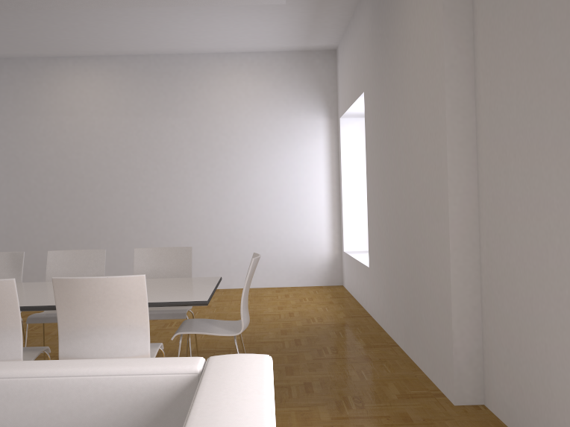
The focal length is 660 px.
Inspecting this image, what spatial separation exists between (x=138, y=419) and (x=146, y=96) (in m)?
8.48

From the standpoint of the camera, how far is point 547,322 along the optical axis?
10.2ft

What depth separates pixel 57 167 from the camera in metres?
9.69

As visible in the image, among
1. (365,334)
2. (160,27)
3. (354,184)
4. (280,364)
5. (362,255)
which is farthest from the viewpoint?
(354,184)

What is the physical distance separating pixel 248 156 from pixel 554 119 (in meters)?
7.04

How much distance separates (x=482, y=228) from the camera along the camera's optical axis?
4007 millimetres

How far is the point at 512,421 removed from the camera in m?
3.63

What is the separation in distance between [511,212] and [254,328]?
371 cm

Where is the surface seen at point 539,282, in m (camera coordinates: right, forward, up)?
(1.22, 3.20, -0.33)

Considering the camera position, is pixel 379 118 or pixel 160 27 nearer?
pixel 379 118

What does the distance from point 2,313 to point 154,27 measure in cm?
560

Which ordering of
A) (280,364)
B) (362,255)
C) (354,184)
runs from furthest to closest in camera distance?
(354,184) → (362,255) → (280,364)

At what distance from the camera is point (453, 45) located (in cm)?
404

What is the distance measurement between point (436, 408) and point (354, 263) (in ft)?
14.6

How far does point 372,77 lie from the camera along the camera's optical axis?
666 cm

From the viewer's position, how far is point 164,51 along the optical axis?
31.2 ft

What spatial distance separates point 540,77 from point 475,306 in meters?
1.55

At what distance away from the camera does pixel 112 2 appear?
657 cm

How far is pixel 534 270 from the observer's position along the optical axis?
325 centimetres

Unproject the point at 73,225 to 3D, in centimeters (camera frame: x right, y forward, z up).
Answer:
(-312, 971, -18)

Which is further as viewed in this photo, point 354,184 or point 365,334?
point 354,184

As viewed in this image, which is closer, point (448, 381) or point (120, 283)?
point (120, 283)

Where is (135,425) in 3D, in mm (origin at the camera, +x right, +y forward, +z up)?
(-384, 1704, -543)
